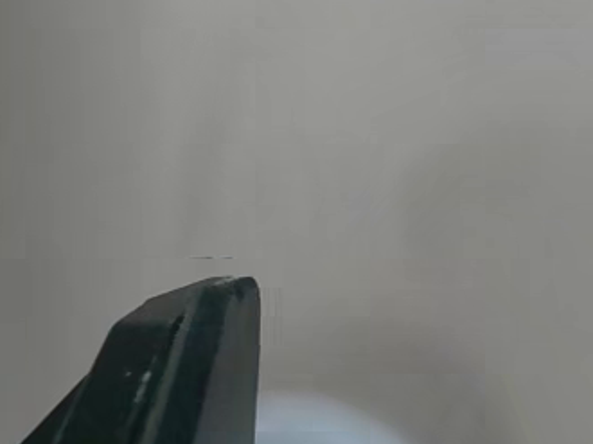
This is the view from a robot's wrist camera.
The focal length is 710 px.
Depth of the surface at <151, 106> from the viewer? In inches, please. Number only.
5.6

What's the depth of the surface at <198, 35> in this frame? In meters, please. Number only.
0.142

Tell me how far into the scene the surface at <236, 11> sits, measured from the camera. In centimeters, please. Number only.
14.1

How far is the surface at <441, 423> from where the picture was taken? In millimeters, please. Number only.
127

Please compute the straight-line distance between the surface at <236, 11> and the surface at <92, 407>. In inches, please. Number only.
3.8

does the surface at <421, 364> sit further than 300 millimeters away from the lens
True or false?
False

